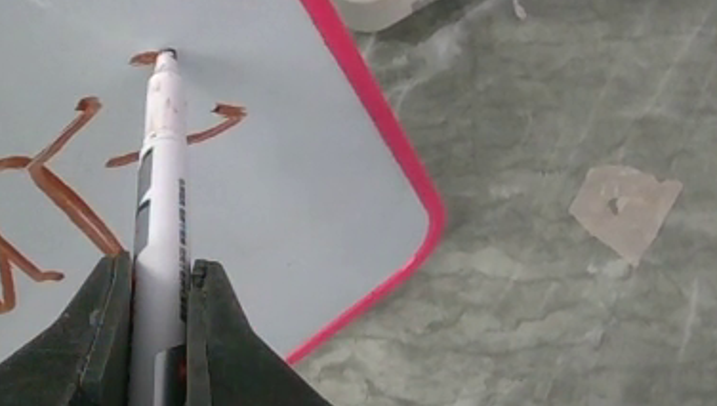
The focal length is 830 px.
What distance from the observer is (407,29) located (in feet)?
1.095

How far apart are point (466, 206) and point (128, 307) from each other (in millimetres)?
218

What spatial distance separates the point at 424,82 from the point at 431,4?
3.2cm

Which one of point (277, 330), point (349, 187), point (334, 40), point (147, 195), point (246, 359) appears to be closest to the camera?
point (246, 359)

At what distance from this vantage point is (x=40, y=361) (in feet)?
0.298

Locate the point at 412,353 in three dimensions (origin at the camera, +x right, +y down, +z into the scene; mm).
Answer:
(19, 56, 320)

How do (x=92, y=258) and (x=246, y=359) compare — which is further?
(x=92, y=258)

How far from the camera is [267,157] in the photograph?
21.8cm

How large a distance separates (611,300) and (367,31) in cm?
13.5

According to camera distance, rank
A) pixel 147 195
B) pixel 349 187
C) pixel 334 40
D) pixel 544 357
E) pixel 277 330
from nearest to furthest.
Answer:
pixel 147 195, pixel 334 40, pixel 349 187, pixel 277 330, pixel 544 357

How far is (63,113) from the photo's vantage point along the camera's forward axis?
172mm

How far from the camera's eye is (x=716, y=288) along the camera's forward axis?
0.320 metres

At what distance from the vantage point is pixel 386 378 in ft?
1.049

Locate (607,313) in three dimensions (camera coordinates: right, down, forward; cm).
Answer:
(8.7, 3.9, 32.0)

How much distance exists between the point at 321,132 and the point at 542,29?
142 mm

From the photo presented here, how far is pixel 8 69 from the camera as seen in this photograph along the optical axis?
15.7 cm

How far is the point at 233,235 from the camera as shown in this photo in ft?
0.762

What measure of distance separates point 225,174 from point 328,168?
0.034 meters

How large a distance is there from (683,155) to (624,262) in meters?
0.044

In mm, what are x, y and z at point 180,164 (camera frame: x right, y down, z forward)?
(-34, -7, 153)

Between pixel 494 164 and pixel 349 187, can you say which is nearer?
pixel 349 187

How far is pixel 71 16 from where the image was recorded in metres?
0.158

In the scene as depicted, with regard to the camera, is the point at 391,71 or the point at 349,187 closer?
the point at 349,187
